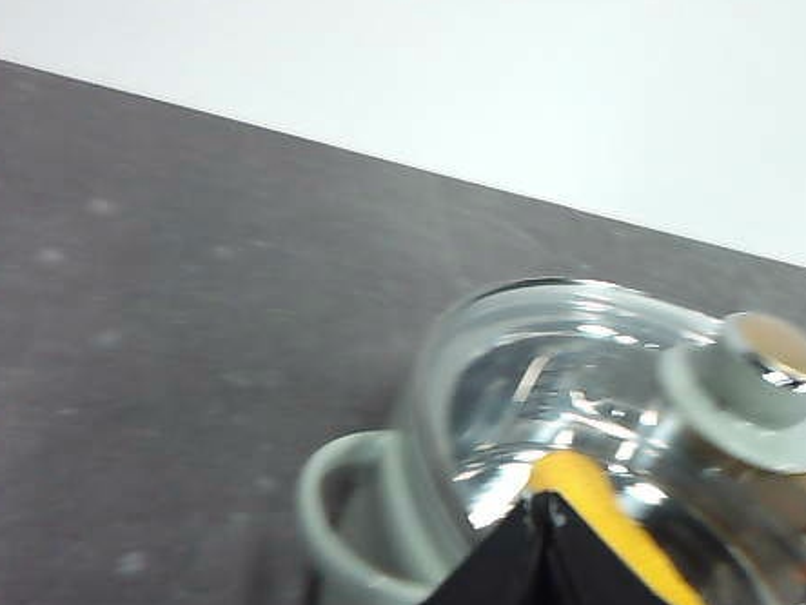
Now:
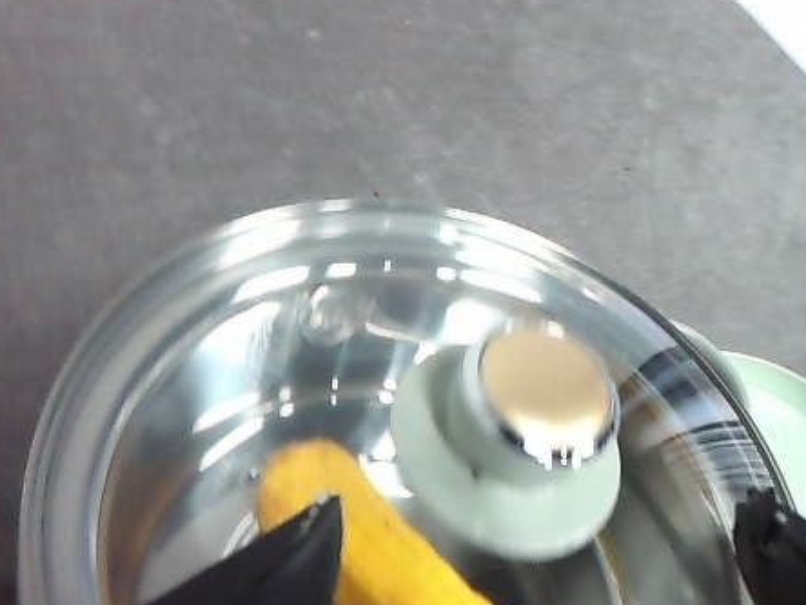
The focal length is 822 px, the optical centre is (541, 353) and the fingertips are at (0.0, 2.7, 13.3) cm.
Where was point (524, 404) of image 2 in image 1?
[768, 353]
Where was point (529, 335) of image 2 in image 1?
[774, 326]
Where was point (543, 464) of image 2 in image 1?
[778, 389]
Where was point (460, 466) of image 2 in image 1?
[710, 401]
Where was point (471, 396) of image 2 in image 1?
[729, 341]
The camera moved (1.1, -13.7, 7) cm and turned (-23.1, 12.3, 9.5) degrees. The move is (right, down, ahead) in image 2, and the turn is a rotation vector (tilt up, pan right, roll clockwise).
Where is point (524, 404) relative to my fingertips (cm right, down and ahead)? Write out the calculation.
In image 1: (768, 353)
Lens distortion: small
Corrected for the turn = (768, 353) rotated by (23.1, -12.3, -9.5) degrees = (565, -17)
Parallax in y = -17 - 404 = -421 px
Pixels from centre = -17 - 353 = -370 px
Depth = (focal length · move down - pixels from centre · move ahead) / parallax = (822 · (-13.7) - (-370) · 7) / (-421) = (-11261.4 - (-2590)) / (-421) = -8671.4 / (-421) = 20.6 cm
Right of the camera = (x - centre x) · depth / focal length = (524 - 541) · 20.6 / 822 = -0.4 cm
Down from the camera = (y - centre y) · depth / focal length = (404 - 353) · 20.6 / 822 = 1.3 cm
From the fingertips = (right, down, depth) - fingertips = (-0.4, 1.3, 20.6) - (0.0, 2.7, 13.3) = (-0.4, -1.4, 7.3) cm
Between the fingers? no
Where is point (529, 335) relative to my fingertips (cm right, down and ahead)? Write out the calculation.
In image 1: (774, 326)
Lens distortion: small
Corrected for the turn = (774, 326) rotated by (23.1, -12.3, -9.5) degrees = (568, -49)
Parallax in y = -49 - 335 = -384 px
Pixels from centre = -49 - 353 = -402 px
Depth = (focal length · move down - pixels from centre · move ahead) / parallax = (822 · (-13.7) - (-402) · 7) / (-384) = (-11261.4 - (-2814)) / (-384) = -8447.4 / (-384) = 22.0 cm
Right of the camera = (x - centre x) · depth / focal length = (529 - 541) · 22.0 / 822 = -0.3 cm
Down from the camera = (y - centre y) · depth / focal length = (335 - 353) · 22.0 / 822 = -0.5 cm
From the fingertips = (right, down, depth) - fingertips = (-0.3, -0.5, 22.0) - (0.0, 2.7, 13.3) = (-0.3, -3.2, 8.7) cm
Between the fingers? no
